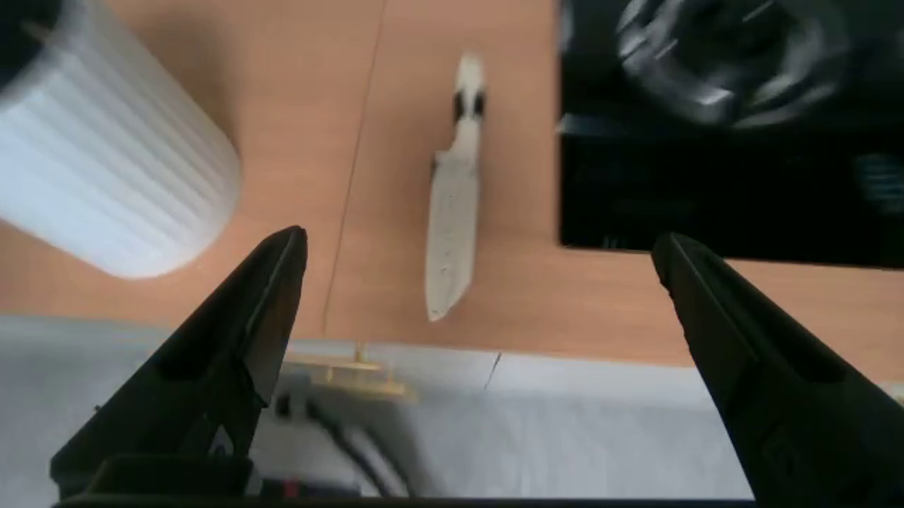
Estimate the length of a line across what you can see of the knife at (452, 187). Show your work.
Real size ≈ 4.3 cm
Endpoints: (431, 186), (478, 189)
Size in the image = sqrt((478 - 431)^2 + (189 - 186)^2) = 47 px
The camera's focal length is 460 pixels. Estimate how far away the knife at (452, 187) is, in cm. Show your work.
Distance from the camera = focal length * real size / size in the image = 460 * 4.3 / 47 = 42.1 cm
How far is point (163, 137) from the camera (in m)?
0.319
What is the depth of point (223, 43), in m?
0.507
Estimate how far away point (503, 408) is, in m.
1.122
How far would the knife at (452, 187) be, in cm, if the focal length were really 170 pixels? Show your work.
Distance from the camera = focal length * real size / size in the image = 170 * 4.3 / 47 = 15.6 cm
